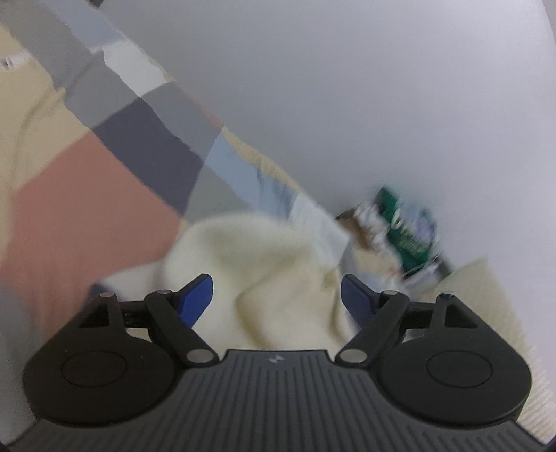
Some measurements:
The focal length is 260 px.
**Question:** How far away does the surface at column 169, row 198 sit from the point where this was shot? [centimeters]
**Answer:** Approx. 37.6 centimeters

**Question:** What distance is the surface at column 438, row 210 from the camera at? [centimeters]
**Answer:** Approx. 136.8 centimeters

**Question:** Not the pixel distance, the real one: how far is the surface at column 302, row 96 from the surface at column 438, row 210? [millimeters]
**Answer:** Approx. 1054 millimeters

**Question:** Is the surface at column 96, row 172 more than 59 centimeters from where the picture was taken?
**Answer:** No

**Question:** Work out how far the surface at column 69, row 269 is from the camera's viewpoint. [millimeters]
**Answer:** Approx. 191 millimeters

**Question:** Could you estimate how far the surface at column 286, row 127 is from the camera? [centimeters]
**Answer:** Approx. 108.6 centimeters

